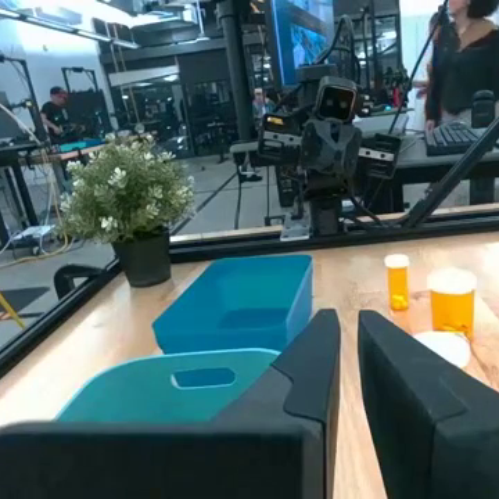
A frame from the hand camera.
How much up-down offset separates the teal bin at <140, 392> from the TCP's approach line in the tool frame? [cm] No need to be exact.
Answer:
15 cm down.
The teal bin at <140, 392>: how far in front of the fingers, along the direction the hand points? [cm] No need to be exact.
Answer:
17 cm.
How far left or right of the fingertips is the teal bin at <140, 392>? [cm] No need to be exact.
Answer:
13 cm to the left.
